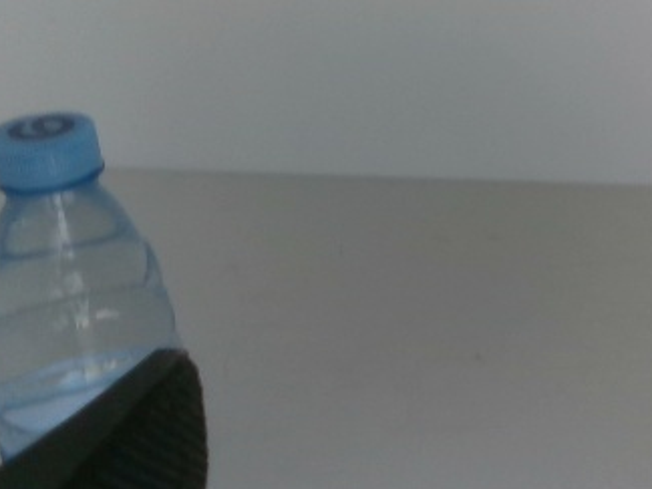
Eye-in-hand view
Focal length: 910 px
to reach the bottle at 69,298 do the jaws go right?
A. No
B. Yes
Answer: A. No
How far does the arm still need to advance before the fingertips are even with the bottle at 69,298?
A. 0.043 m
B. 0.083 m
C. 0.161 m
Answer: C. 0.161 m
